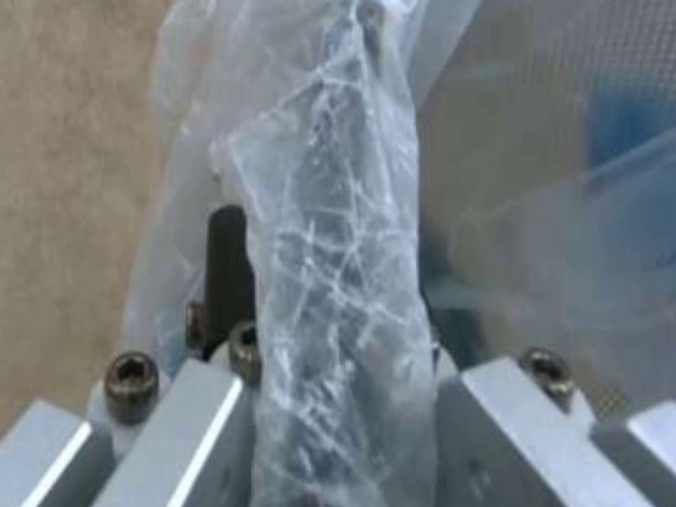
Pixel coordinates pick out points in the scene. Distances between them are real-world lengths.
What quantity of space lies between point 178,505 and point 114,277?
0.418 m

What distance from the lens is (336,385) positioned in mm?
98

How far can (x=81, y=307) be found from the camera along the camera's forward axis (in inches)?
17.37

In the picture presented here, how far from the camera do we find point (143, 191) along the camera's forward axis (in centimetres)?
49.4

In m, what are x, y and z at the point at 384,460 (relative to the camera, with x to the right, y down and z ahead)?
(0.007, 0.024, 0.098)

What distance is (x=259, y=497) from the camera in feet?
0.311

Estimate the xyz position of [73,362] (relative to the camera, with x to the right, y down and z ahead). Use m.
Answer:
(-0.193, 0.061, 0.427)

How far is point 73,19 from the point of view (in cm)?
50.8

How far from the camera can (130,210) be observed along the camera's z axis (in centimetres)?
48.4

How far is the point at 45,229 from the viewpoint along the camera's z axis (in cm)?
44.4

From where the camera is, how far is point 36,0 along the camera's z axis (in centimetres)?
49.6

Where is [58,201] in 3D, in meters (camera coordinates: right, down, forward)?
(-0.221, -0.030, 0.455)

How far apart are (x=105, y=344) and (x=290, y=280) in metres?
0.385

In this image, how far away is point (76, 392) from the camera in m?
0.422
